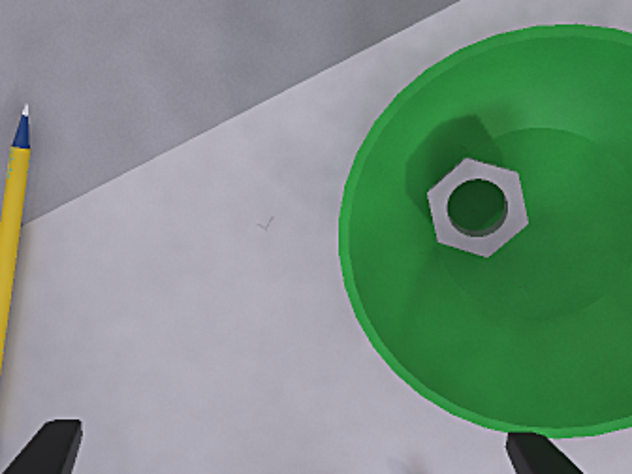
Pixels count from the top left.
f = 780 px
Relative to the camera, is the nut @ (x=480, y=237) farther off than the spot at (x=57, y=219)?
no
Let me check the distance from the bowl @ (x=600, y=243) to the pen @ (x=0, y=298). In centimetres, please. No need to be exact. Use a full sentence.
The direct distance between the bowl @ (x=600, y=243) and the pen @ (x=0, y=298) works out to 20cm.
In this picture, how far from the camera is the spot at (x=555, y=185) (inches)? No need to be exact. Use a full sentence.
The depth of the spot at (x=555, y=185) is 10in.
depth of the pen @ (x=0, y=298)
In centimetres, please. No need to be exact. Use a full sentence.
Seen from the camera, the pen @ (x=0, y=298) lies at a depth of 28cm.
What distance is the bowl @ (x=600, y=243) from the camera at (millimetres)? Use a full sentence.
Looking through the camera, the bowl @ (x=600, y=243) is about 243mm away.
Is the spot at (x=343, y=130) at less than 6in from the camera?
no
